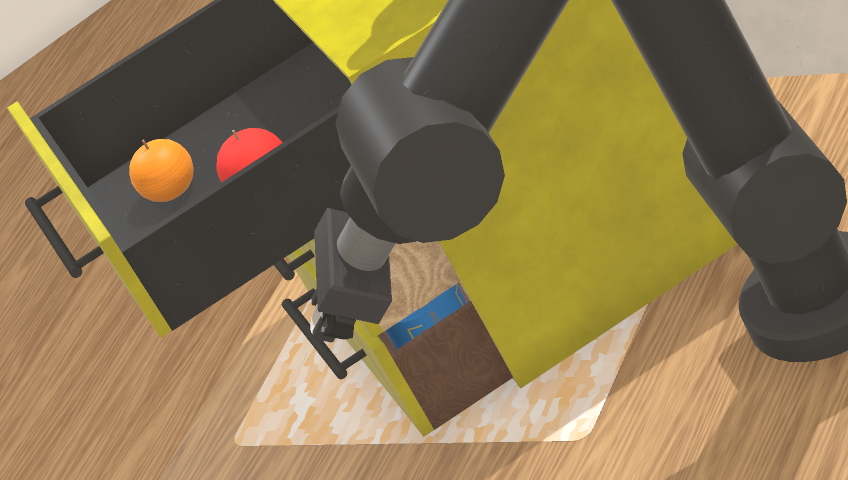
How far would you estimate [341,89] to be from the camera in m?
2.666

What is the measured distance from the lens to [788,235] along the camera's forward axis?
2.430 meters

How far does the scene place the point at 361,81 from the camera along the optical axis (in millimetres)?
2267

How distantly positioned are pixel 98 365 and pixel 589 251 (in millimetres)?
2117

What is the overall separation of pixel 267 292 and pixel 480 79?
2.370 m

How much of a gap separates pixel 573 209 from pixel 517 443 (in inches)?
8.72

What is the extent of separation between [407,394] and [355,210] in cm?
38.4

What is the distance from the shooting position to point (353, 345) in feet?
9.057

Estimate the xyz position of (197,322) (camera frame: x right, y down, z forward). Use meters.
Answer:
(-0.368, 0.134, 4.580)

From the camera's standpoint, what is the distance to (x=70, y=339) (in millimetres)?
4698

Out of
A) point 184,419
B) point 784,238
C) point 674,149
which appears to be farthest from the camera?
point 184,419

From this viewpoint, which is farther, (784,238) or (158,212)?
(158,212)

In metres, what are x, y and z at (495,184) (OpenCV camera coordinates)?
(0.056, -0.044, 2.223)

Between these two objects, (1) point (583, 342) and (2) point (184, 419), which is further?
(2) point (184, 419)

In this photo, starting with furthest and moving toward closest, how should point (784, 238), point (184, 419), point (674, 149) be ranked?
1. point (184, 419)
2. point (674, 149)
3. point (784, 238)

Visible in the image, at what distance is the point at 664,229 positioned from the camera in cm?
263.6

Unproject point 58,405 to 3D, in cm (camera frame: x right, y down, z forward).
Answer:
(-59.3, 26.8, 456.8)

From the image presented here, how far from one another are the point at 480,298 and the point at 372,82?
0.387m

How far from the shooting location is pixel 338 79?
2682 millimetres

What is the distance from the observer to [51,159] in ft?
8.392

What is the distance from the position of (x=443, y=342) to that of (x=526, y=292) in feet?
0.294

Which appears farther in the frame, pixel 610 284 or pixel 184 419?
pixel 184 419

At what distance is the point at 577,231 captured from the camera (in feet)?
8.523
